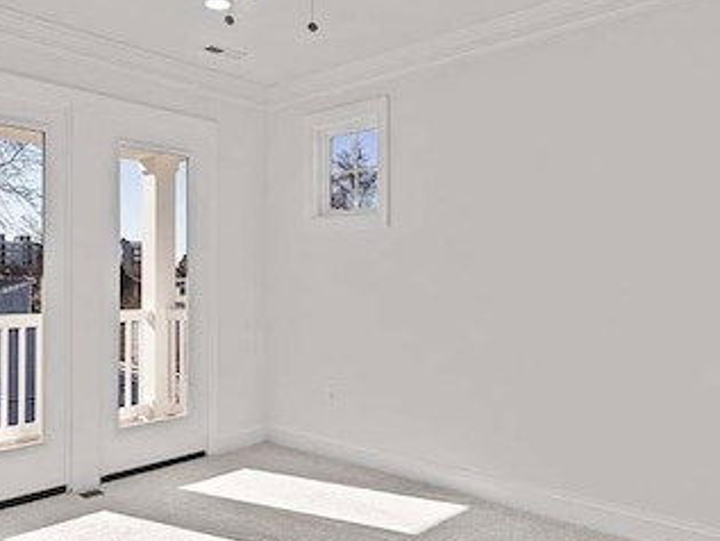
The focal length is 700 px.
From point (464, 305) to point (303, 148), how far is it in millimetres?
1689

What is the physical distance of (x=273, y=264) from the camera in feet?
16.6

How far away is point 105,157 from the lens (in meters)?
4.04

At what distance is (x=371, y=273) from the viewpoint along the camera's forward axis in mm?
4470

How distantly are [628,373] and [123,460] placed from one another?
2.87 m

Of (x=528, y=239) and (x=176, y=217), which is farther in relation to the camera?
(x=176, y=217)

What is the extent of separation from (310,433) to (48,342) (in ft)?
6.09

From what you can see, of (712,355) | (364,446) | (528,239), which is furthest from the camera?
(364,446)

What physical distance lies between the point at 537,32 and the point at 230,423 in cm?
311

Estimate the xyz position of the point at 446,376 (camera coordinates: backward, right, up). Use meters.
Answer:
(-4.08, 0.49, -0.62)

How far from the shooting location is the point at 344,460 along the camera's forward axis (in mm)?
4552

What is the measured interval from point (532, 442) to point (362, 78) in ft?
8.01

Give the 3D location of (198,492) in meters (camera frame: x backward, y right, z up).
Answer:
(-3.84, -0.92, -1.26)

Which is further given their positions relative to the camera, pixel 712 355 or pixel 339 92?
pixel 339 92

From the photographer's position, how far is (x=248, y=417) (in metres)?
4.96

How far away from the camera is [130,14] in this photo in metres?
3.72

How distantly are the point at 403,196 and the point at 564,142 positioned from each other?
1.03 m

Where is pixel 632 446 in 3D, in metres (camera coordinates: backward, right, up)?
(-3.36, 1.28, -0.84)

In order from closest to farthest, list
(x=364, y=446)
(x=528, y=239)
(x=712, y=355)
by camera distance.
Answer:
1. (x=712, y=355)
2. (x=528, y=239)
3. (x=364, y=446)

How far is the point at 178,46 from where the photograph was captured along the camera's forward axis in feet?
13.8

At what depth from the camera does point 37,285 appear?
12.3 ft

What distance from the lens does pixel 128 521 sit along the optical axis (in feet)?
11.0

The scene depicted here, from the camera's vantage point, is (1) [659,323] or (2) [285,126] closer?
(1) [659,323]
